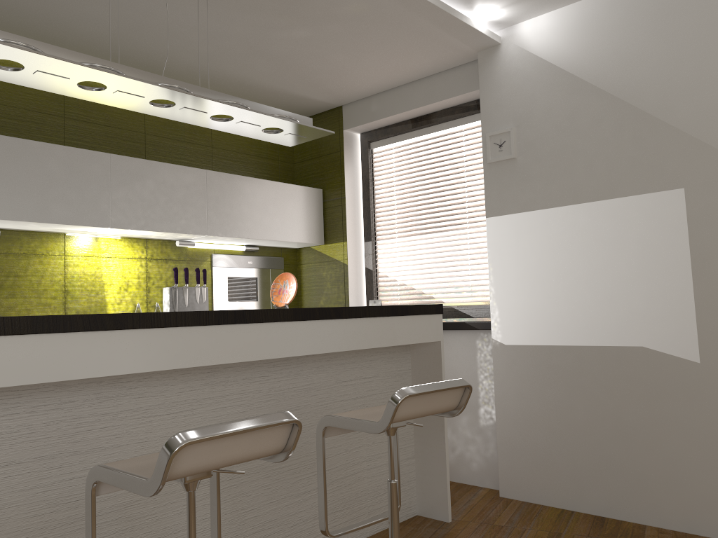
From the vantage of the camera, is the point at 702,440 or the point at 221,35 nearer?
the point at 702,440

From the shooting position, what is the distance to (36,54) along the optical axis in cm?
202

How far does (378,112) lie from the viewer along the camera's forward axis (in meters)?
4.48

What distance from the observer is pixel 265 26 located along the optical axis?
3.36 meters

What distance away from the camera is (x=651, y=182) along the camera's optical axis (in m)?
3.11

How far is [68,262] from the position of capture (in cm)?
367

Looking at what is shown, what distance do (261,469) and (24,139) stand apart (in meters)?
2.10

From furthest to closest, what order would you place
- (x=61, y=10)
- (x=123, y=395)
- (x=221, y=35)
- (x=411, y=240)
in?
(x=411, y=240) > (x=221, y=35) > (x=61, y=10) > (x=123, y=395)

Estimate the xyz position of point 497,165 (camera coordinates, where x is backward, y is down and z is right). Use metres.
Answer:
(-3.69, -0.61, 0.82)

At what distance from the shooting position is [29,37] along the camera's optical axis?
3.39 metres

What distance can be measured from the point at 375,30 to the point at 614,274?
1.85 m

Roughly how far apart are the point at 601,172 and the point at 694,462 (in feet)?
4.92

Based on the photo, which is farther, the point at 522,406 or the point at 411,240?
the point at 411,240

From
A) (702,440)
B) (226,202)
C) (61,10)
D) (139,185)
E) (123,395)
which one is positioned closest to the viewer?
(123,395)

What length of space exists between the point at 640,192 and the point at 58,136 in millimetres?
3267

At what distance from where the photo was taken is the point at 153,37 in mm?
3448

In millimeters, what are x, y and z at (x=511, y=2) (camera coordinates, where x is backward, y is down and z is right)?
(-3373, -1447, 827)

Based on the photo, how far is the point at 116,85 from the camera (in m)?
2.32

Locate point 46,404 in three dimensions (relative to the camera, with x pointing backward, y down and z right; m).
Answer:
(-1.99, 0.43, -1.00)

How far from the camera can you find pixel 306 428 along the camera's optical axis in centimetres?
281

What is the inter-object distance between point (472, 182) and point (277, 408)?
37.6ft

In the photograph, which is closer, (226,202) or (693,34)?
(693,34)

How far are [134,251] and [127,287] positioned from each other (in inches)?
9.4
